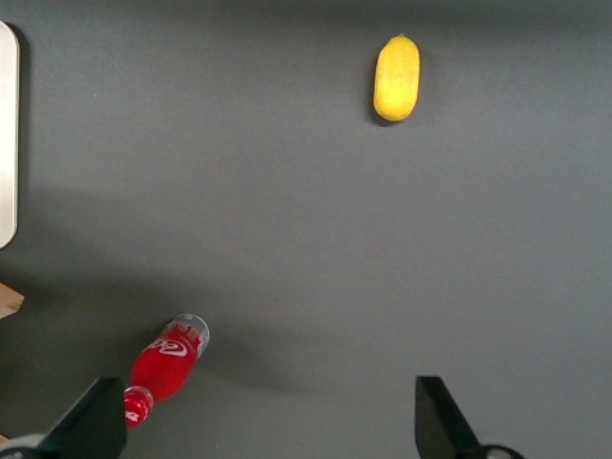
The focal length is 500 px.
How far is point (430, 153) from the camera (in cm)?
56.4
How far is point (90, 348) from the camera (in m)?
0.60
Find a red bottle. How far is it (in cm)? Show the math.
Pixel: (163, 367)
Edge pixels: (142, 352), (180, 386)
Apparent size = sqrt((180 - 142)^2 + (386 - 352)^2) = 51 px
Physical size ≈ 5.0 cm
Distance from the camera = focal length * physical size / apparent size = 500 * 5.0 / 51 = 49.0 cm
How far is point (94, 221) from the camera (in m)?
0.58
